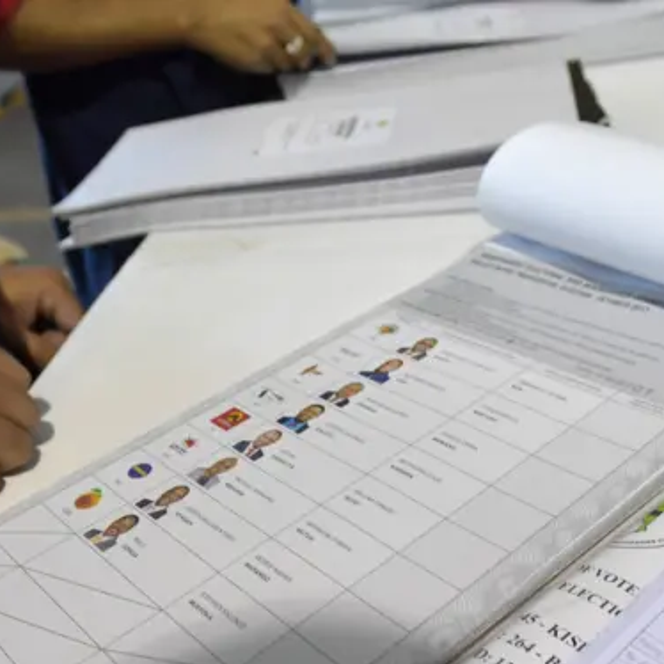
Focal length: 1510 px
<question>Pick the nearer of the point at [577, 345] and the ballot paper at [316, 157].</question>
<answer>point at [577, 345]</answer>
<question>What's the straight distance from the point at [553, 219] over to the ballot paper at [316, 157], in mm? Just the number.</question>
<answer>213</answer>
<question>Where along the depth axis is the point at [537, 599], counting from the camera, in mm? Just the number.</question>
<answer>716</answer>
